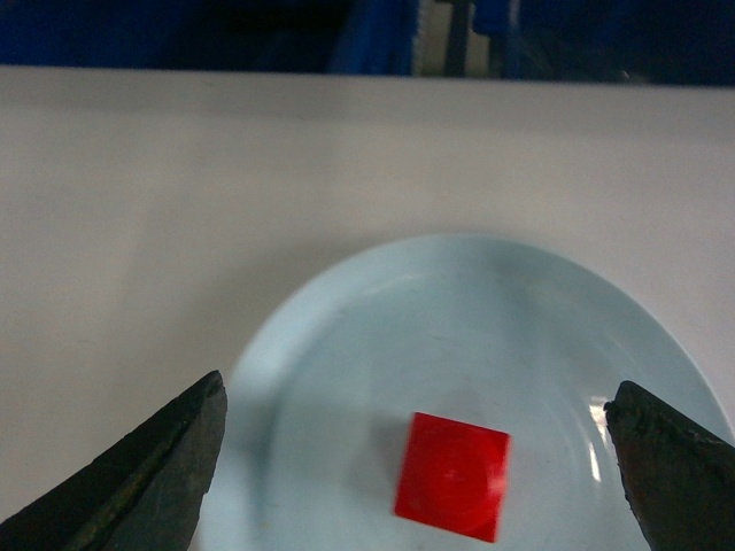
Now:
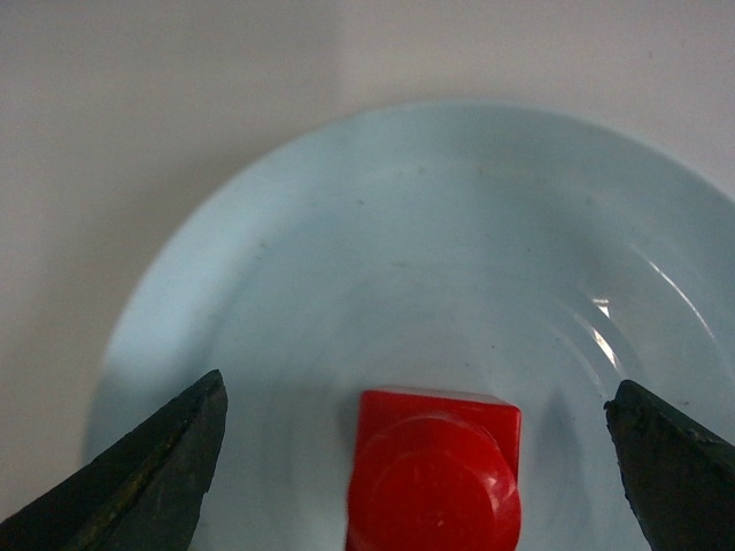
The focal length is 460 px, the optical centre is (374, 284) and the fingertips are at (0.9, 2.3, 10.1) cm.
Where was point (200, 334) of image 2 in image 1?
[290, 368]
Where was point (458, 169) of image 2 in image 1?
[484, 278]
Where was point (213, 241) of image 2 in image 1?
[310, 305]
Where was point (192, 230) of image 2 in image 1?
[299, 295]
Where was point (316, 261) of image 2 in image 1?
[378, 327]
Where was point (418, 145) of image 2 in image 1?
[459, 259]
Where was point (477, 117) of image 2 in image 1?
[500, 247]
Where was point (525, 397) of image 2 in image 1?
[515, 440]
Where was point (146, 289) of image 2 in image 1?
[263, 332]
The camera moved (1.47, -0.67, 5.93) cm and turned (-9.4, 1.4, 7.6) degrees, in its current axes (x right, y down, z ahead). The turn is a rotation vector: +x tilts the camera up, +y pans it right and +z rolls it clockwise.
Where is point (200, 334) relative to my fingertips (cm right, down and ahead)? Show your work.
In image 1: (290, 368)
Lens distortion: small
Without the rotation = (290, 368) rotated by (9.4, -1.4, -7.6) degrees = (287, 303)
Disparity in x = 287 - 200 = 87 px
Pixels from centre = 287 - 374 = -87 px
Depth = (focal length · move right - pixels from centre · move ahead) / disparity = (460 · 1.47 - (-87) · 5.93) / 87 = (676.2 - (-515.91)) / 87 = 1192.11 / 87 = 13.7 cm
Right of the camera = (x - centre x) · depth / focal length = (200 - 374) · 13.7 / 460 = -5.2 cm
Down from the camera = (y - centre y) · depth / focal length = (334 - 284) · 13.7 / 460 = 1.5 cm
From the fingertips = (right, down, depth) - fingertips = (-5.2, 1.5, 13.7) - (0.9, 2.3, 10.1) = (-6.1, -0.8, 3.6) cm
If I closed now, would that point be between the fingertips? no
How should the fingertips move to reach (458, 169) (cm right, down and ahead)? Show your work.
In image 1: (484, 278)
Lens distortion: small
Without the rotation = (484, 278) rotated by (9.4, -1.4, -7.6) degrees = (467, 188)
Disparity in y = 188 - 169 = 19 px
Pixels from centre = 188 - 284 = -96 px
Depth = (focal length · move down - pixels from centre · move ahead) / disparity = (460 · (-0.67) - (-96) · 5.93) / 19 = (-308.2 - (-569.28)) / 19 = 261.08 / 19 = 13.7 cm
Right of the camera = (x - centre x) · depth / focal length = (458 - 374) · 13.7 / 460 = 2.5 cm
Down from the camera = (y - centre y) · depth / focal length = (169 - 284) · 13.7 / 460 = -3.4 cm
From the fingertips = (right, down, depth) - fingertips = (2.5, -3.4, 13.7) - (0.9, 2.3, 10.1) = (1.6, -5.7, 3.6) cm
If I closed now, would that point be between the fingertips? no
